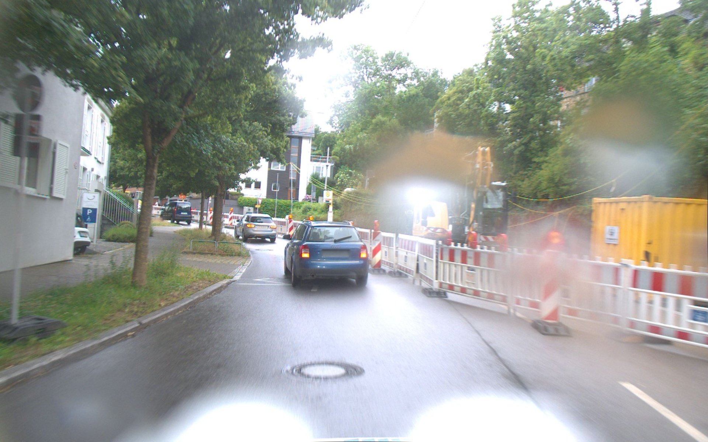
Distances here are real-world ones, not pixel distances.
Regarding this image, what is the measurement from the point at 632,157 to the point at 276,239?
19.2 m

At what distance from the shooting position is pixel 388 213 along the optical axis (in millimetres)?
42544

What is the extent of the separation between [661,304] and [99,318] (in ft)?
37.9

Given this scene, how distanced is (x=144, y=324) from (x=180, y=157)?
5.75m

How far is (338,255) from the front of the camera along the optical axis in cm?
1230

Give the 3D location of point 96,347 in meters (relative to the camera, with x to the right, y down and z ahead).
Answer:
(-3.02, 1.43, 6.83)

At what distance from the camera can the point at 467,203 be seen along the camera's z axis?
785 inches

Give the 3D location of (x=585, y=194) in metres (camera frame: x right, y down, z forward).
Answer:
(8.68, -0.84, 22.85)

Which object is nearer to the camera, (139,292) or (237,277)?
(139,292)

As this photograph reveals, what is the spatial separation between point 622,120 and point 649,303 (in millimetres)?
8239

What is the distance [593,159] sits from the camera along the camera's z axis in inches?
831

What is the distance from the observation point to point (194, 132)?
1266 cm

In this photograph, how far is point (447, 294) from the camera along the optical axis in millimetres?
12232

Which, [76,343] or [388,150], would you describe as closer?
[76,343]

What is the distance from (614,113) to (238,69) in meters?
12.2

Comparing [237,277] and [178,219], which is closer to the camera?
[237,277]

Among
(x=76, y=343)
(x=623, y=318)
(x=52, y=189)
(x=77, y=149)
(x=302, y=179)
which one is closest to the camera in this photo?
(x=76, y=343)

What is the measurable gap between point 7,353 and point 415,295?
25.2 ft

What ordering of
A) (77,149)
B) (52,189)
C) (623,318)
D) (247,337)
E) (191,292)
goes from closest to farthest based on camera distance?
1. (247,337)
2. (623,318)
3. (191,292)
4. (52,189)
5. (77,149)

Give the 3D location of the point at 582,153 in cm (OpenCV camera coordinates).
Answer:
(842, -233, 2257)

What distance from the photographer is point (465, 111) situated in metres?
29.9

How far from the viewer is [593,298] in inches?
521

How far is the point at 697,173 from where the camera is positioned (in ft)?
50.3
